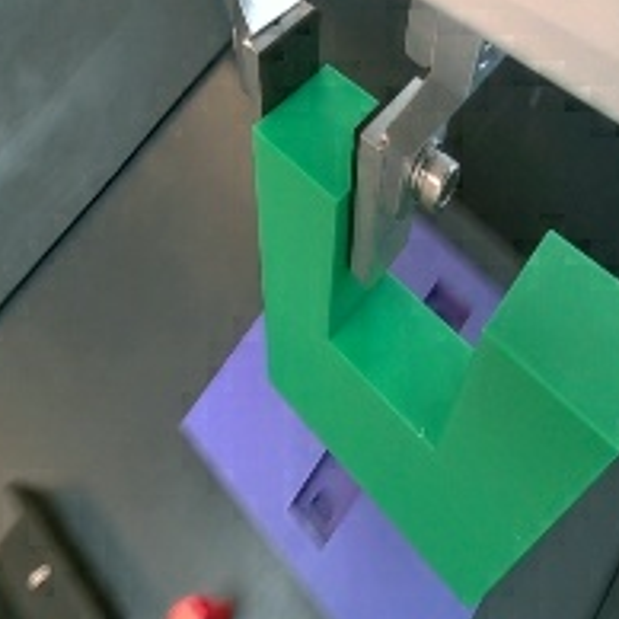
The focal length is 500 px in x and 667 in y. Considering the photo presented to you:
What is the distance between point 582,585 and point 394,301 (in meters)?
0.332

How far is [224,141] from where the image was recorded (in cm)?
53.8

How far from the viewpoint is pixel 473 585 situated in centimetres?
16.2

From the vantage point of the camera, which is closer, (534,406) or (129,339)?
(534,406)

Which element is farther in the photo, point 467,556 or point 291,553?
point 291,553

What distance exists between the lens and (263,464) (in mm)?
380

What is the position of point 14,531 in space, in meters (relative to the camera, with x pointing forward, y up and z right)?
(0.425, -0.145, -0.258)

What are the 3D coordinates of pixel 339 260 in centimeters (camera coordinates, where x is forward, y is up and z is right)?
(13.8, 1.0, 0.8)

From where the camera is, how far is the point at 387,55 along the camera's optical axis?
470mm

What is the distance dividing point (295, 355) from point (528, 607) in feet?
1.037

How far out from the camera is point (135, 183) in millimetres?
533

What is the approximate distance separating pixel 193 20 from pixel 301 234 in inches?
19.25

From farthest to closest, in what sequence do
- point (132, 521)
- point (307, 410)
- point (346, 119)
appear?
point (132, 521)
point (307, 410)
point (346, 119)

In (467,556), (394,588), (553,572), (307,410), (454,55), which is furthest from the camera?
(553,572)

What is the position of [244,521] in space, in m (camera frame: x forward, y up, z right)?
(0.420, -0.135, -0.056)

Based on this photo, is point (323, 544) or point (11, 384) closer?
point (323, 544)

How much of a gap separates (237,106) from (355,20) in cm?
14.9

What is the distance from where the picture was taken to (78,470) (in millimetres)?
444

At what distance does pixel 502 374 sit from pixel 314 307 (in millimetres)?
61

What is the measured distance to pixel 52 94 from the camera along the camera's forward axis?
1.631 feet

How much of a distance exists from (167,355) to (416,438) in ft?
1.201

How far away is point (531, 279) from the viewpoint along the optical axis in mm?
112

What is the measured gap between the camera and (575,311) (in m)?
0.108
